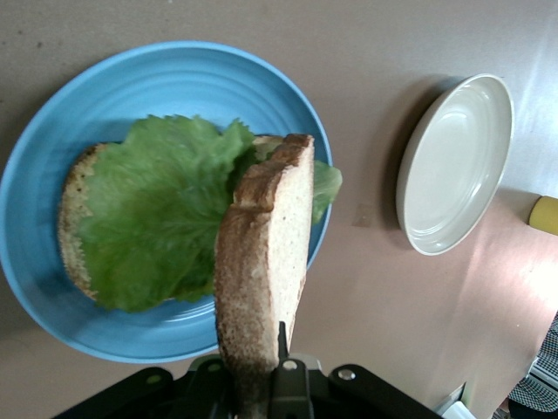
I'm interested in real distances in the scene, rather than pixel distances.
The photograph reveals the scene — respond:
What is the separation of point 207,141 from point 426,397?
2.261 feet

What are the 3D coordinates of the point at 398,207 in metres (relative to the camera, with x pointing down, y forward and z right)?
(-0.006, 0.347, 0.119)

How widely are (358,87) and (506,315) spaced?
767mm

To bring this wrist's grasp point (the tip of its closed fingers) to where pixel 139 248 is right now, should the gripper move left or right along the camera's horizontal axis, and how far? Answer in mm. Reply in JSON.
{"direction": "left", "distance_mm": 66}

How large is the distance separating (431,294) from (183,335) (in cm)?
39.1

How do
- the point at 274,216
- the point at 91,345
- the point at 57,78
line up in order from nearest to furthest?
1. the point at 274,216
2. the point at 57,78
3. the point at 91,345

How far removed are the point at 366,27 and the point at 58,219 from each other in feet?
0.826

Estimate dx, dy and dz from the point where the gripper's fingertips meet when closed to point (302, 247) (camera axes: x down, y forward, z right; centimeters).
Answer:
(-4.5, 0.8, 2.1)

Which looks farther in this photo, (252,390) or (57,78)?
(57,78)

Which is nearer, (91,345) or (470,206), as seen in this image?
(91,345)

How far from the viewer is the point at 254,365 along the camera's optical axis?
0.110 metres

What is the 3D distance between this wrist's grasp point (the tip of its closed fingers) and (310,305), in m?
0.182

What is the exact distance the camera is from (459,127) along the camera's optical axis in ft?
1.244

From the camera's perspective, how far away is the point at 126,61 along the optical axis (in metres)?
0.155

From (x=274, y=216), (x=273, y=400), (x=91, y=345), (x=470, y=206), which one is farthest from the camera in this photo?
(x=470, y=206)

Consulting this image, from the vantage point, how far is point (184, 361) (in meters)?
0.271

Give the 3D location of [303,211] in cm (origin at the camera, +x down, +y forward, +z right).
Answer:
(-0.1, 16.7, 1.1)

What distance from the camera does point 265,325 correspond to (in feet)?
0.357

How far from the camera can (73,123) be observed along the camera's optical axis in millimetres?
163

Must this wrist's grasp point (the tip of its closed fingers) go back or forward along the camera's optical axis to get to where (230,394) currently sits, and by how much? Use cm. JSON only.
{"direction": "back", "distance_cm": 4.9}

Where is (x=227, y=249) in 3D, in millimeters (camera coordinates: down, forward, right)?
(12, 110, -18)

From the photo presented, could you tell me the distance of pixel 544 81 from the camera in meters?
0.478

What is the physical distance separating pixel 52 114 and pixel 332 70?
7.50 inches

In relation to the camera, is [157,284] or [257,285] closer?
[257,285]

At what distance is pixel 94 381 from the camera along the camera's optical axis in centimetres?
23.1

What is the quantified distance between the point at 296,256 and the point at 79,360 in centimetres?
16.9

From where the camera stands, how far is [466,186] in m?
0.432
